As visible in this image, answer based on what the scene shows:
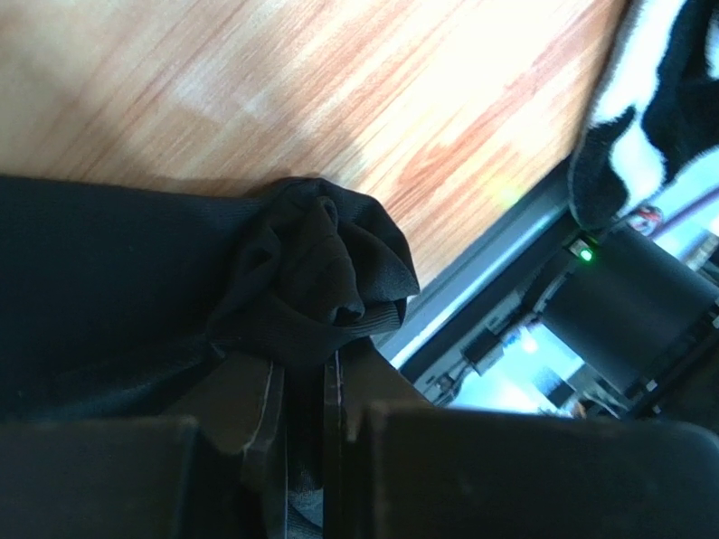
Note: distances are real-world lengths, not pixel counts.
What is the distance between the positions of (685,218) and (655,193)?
5.8 centimetres

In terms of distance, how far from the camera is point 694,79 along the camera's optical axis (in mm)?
233

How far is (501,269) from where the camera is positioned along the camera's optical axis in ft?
0.880

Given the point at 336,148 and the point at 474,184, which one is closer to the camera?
the point at 336,148

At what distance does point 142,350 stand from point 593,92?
172 millimetres

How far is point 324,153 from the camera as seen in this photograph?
0.418 ft

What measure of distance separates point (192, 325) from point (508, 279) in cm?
18.0

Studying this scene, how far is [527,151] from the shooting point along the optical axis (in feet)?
0.665

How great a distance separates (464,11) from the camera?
12.6cm

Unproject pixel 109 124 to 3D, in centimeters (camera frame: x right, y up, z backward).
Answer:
(-3.9, 2.2, -8.6)

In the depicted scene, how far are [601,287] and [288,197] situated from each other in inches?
7.50

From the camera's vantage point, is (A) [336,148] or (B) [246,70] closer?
(B) [246,70]

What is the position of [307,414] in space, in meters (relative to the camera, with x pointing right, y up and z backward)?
(-0.009, -0.024, -0.098)

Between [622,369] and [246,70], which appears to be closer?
[246,70]

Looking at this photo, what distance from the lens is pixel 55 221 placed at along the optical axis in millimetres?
88

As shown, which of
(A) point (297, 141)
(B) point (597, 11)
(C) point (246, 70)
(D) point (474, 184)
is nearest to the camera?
(C) point (246, 70)

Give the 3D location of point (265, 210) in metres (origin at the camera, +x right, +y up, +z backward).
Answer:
(-0.019, 0.012, -0.118)

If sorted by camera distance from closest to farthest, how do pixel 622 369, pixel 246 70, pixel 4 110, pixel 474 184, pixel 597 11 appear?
pixel 4 110 < pixel 246 70 < pixel 597 11 < pixel 474 184 < pixel 622 369

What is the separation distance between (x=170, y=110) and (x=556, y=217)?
0.216 m

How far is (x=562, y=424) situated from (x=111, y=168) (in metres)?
0.081

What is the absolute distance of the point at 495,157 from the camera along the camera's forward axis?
188 mm

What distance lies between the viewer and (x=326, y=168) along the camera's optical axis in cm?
13.2

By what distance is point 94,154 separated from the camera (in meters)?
0.088
